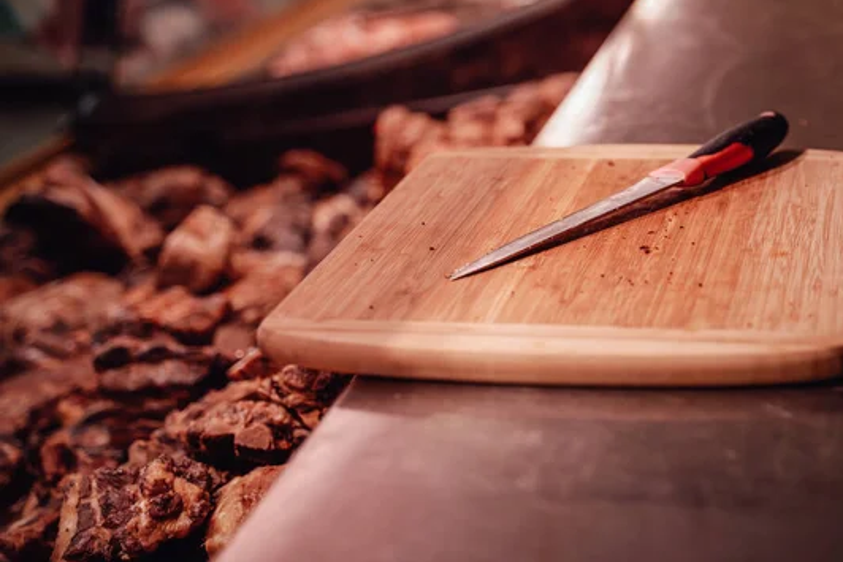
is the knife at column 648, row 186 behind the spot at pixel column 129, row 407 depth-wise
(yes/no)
No

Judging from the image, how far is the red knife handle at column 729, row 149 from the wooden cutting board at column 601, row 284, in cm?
Around 17.9 cm

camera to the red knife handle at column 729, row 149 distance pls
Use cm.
Around 95.3 cm

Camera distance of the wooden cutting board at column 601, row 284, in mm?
Around 841 mm

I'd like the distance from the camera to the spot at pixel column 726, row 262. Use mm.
Around 857 mm

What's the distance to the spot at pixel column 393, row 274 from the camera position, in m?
Around 0.876 m

